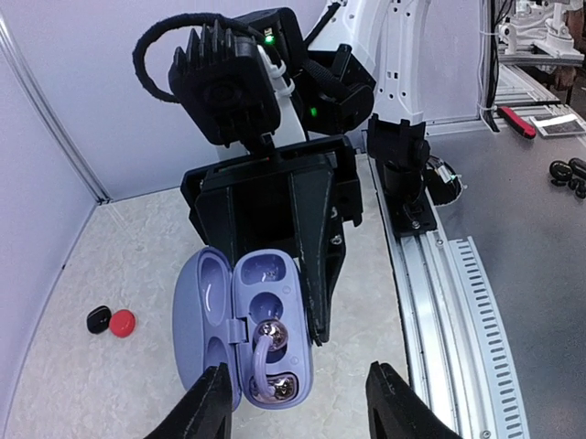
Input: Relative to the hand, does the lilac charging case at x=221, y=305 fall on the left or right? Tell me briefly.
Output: The lilac charging case? left.
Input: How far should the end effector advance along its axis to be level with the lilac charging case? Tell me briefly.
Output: Around 29 mm forward.
